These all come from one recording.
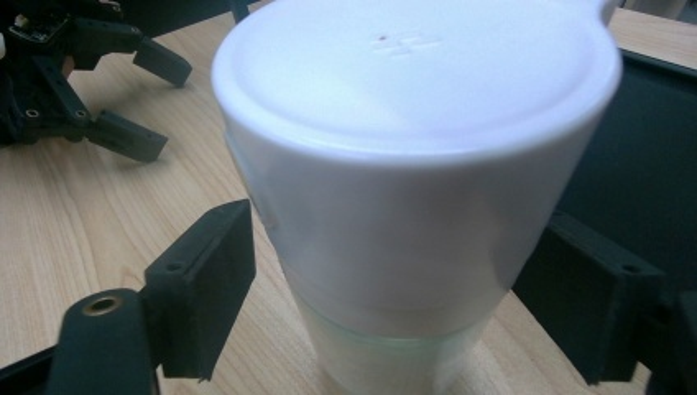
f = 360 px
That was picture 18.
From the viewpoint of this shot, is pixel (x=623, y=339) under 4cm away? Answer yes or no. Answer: no
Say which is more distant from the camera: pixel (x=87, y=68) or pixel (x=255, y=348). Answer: pixel (x=87, y=68)
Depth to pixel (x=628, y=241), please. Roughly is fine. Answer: 15cm
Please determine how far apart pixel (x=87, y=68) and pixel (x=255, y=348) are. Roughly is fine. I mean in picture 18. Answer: 24cm
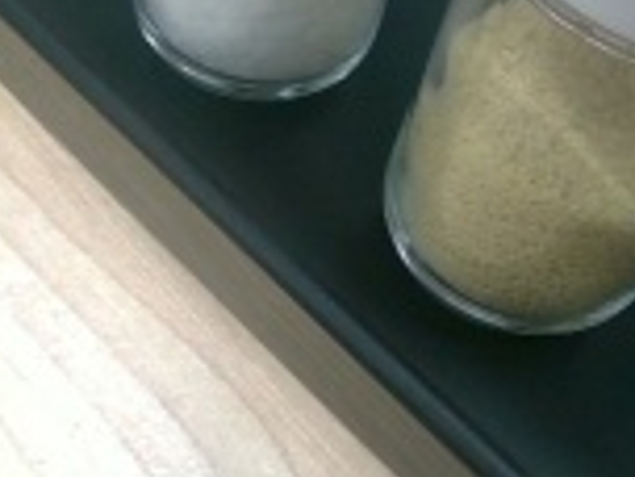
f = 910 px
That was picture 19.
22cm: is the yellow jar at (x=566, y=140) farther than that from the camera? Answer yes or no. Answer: no
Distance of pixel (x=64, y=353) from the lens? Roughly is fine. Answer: 18cm
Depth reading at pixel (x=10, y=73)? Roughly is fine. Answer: 22cm
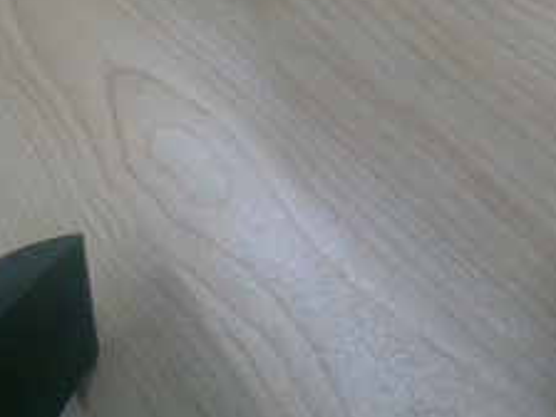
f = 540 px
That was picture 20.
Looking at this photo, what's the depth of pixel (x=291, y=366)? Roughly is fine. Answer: 8cm
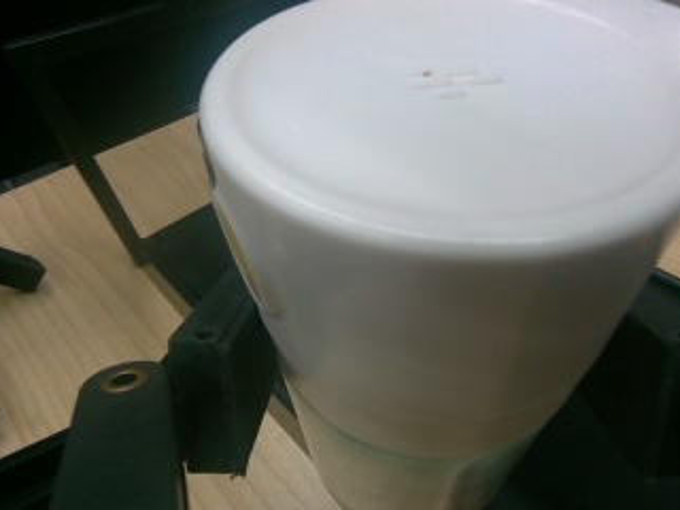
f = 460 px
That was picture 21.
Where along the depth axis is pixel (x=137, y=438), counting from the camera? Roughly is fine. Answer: 6cm
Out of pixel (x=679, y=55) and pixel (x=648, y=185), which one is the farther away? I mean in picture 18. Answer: pixel (x=679, y=55)
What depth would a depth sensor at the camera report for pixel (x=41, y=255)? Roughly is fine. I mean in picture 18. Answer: 18cm
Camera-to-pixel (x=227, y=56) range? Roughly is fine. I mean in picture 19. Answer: 20cm
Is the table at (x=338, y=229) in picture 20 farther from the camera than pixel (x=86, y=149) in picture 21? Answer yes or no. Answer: no
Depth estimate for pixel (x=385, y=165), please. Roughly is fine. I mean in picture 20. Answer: 9cm
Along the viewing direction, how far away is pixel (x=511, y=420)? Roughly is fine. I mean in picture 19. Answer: 18cm
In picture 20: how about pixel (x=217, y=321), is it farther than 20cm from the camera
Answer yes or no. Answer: no
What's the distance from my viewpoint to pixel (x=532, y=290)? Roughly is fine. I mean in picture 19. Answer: 18cm
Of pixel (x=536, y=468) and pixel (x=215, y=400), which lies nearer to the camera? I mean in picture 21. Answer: pixel (x=215, y=400)
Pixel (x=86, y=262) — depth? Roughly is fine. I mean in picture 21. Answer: 30cm
